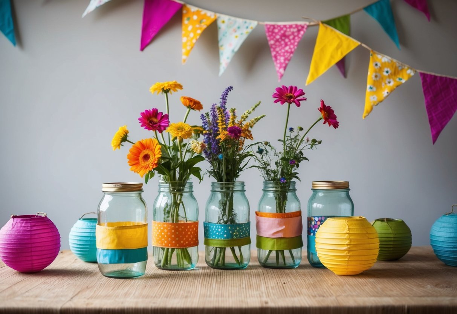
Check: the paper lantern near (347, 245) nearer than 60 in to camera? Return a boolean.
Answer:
True
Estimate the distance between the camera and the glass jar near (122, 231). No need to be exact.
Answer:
Roughly 44 in
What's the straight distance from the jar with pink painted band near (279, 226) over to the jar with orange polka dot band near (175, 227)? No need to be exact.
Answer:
Roughly 8 in
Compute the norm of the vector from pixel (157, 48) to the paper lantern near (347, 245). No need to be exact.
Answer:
Roughly 28 in
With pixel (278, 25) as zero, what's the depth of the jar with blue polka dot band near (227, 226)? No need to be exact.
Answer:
Roughly -12 in
